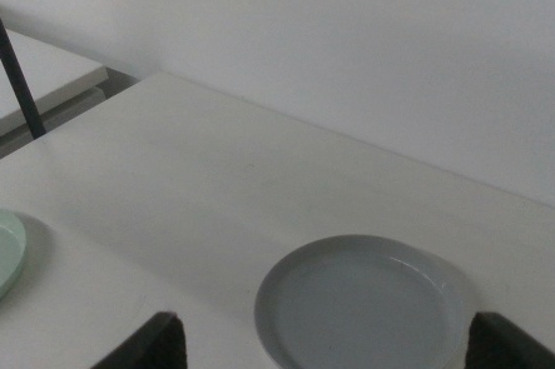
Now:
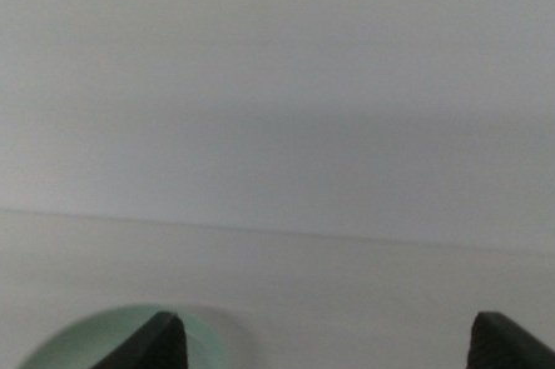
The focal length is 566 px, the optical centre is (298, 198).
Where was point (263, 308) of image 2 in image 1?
[508, 275]
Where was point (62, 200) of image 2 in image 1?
[324, 116]
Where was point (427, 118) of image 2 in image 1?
out of view
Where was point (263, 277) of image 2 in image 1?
[512, 243]
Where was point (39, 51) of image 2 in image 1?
out of view
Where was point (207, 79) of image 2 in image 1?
[515, 25]
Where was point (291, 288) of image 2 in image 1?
[541, 264]
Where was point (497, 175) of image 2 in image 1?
out of view
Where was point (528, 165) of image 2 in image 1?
out of view
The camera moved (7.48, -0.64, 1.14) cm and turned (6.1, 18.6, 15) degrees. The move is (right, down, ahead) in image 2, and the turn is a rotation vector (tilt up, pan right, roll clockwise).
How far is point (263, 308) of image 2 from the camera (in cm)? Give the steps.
In image 1: (508, 275)
Lens distortion: small
Without the rotation = (508, 275) rotated by (-6.1, -18.6, -15) degrees = (338, 299)
Shift in x = 338 - 263 = 75 px
Pixels from centre = 338 - 298 = 40 px
Depth = (focal length * move right - pixels from centre * move ahead) / shift = (566 * 7.48 - 40 * 1.14) / 75 = (4233.68 - 45.6) / 75 = 4188.08 / 75 = 55.8 cm
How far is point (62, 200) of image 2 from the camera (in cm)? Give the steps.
In image 1: (324, 116)
Lens distortion: small
Without the rotation = (324, 116) rotated by (-6.1, -18.6, -15) degrees = (123, 195)
Shift in x = 123 - 62 = 61 px
Pixels from centre = 123 - 298 = -175 px
Depth = (focal length * move right - pixels from centre * move ahead) / shift = (566 * 7.48 - (-175) * 1.14) / 61 = (4233.68 - (-199.5)) / 61 = 4433.18 / 61 = 72.7 cm
